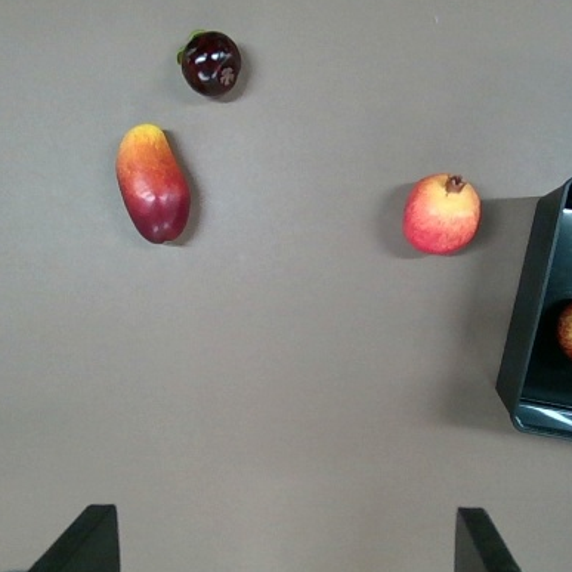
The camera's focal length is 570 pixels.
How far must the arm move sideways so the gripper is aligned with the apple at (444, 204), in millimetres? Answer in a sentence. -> Relative to the jaws, the side-to-side position of the apple at (444, 204) is 125 millimetres right.
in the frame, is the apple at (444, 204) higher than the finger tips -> Yes.
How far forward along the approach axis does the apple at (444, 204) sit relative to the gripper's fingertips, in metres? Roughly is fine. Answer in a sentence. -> The approach depth from the fingertips to the apple at (444, 204) is about 0.39 metres.
